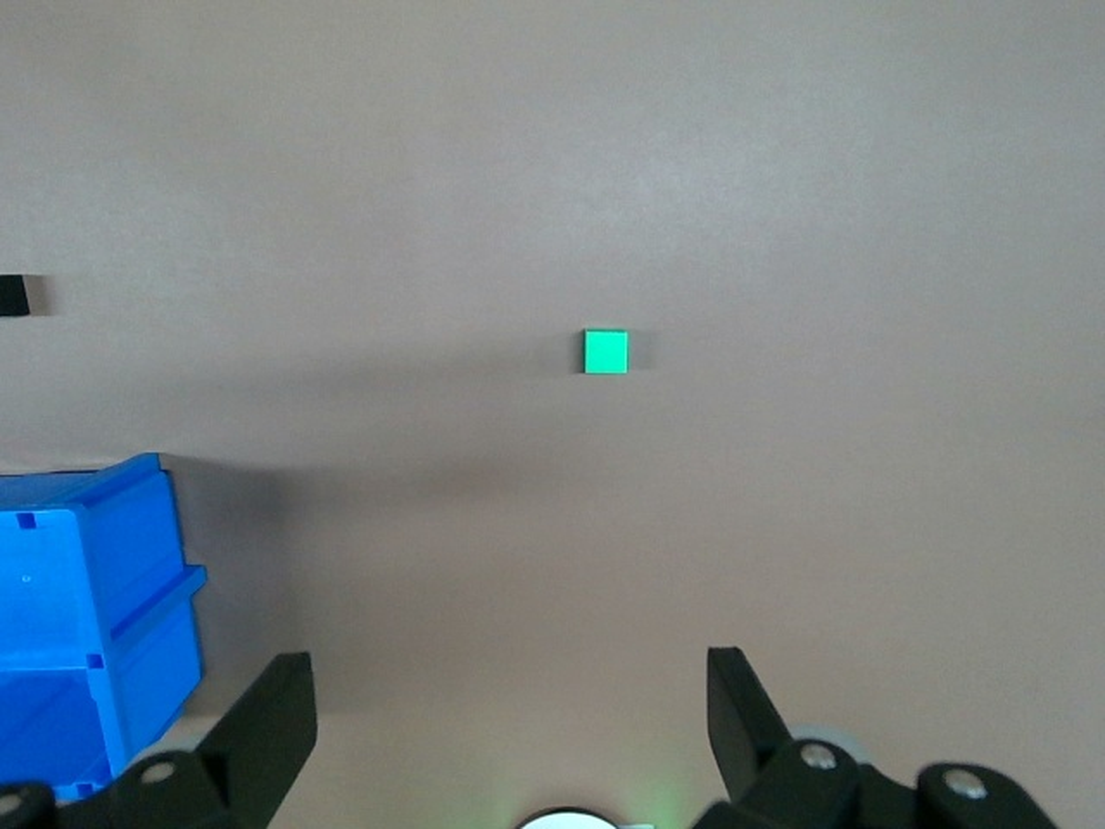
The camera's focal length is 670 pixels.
the green cube how wide
Give it in metres.
0.036
The blue bin near column 101, row 669 is how far from the green cube near column 605, row 346? Give it in metres.
0.472
Estimate how far from the lens the blue bin is. Give it in metres.
0.515
